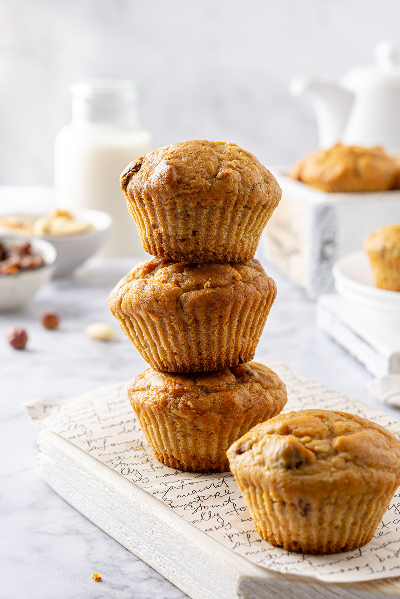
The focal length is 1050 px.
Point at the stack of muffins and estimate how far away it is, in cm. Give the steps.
Pixel: (198, 300)
Edge pixels: (195, 140), (200, 471)
Apparent size = √((200 − 195)² + (471 − 140)²) = 331 px
Actual size ≈ 14.5 cm
Distance = focal length × actual size ÷ apparent size = 1050 × 14.5 ÷ 331 = 46.0 cm
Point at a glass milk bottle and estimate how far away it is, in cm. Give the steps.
Pixel: (101, 156)
Edge pixels: (98, 80), (105, 256)
Apparent size = √((105 − 98)² + (256 − 80)²) = 176 px
Actual size ≈ 14.2 cm
Distance = focal length × actual size ÷ apparent size = 1050 × 14.2 ÷ 176 = 84.7 cm
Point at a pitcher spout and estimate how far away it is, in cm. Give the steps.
Pixel: (325, 106)
Edge pixels: (309, 75), (342, 137)
Apparent size = √((342 − 309)² + (137 − 75)²) = 70 px
Actual size ≈ 5.7 cm
Distance = focal length × actual size ÷ apparent size = 1050 × 5.7 ÷ 70 = 85.5 cm
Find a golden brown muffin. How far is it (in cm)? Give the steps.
Pixel: (194, 312)
Edge pixels: (113, 313), (269, 309)
Apparent size = √((269 − 113)² + (313 − 309)²) = 156 px
Actual size ≈ 6.8 cm
Distance = focal length × actual size ÷ apparent size = 1050 × 6.8 ÷ 156 = 45.8 cm
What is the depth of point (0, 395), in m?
0.60
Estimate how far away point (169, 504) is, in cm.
43.3
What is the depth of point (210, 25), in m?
1.14
